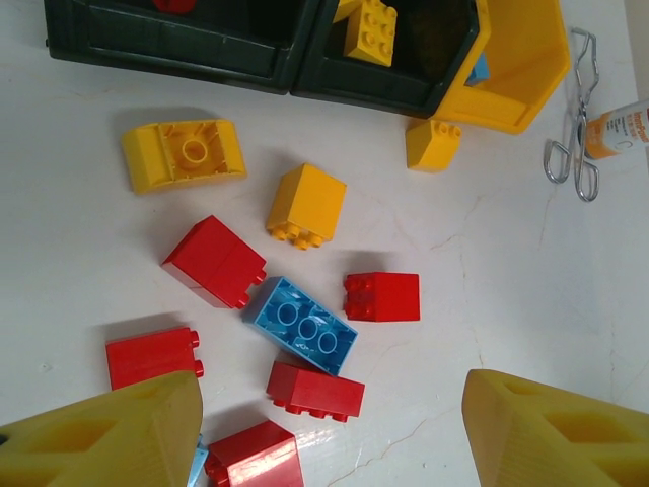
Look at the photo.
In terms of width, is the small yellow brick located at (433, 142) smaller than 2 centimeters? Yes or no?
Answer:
No
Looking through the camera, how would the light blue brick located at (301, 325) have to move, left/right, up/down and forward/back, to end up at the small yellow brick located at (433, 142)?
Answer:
9.7 centimeters right; 12.6 centimeters up; 6.3 centimeters forward
